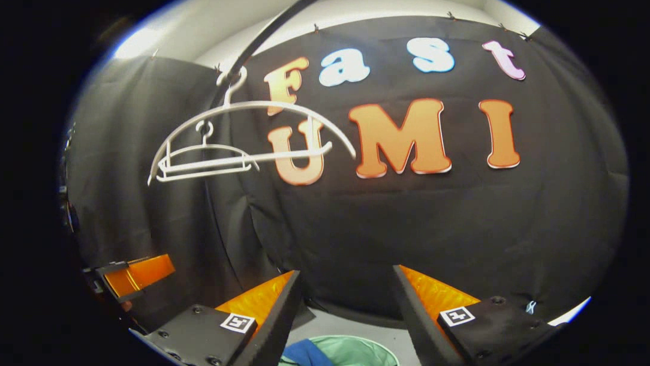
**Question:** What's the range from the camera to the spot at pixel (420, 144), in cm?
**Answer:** 66.7 cm.

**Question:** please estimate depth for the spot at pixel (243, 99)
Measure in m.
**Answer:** 1.031 m.

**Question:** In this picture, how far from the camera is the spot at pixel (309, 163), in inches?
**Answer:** 35.1 in.

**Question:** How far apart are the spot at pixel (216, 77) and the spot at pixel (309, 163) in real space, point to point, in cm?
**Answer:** 92.7 cm.

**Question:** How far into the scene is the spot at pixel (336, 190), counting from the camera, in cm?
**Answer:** 85.2 cm.

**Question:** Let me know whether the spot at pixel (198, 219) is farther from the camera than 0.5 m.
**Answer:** Yes.

